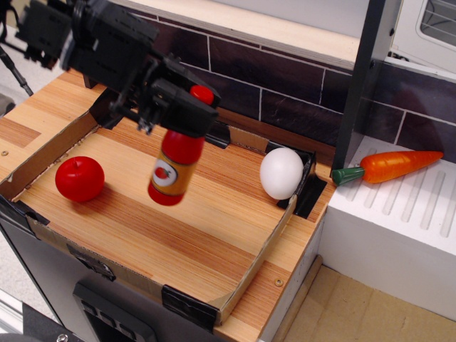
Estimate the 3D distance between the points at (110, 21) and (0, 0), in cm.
7.1
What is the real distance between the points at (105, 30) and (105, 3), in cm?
2.4
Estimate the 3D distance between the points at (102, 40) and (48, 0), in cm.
5.9
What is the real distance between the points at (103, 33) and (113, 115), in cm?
5.4
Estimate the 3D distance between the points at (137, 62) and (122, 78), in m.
0.017
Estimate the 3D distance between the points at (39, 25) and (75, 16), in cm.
3.2
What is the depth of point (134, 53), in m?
0.286
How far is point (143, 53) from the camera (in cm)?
28.3
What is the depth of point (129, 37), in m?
0.279
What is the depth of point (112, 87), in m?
0.302
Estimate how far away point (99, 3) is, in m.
0.283
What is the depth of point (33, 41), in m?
0.284
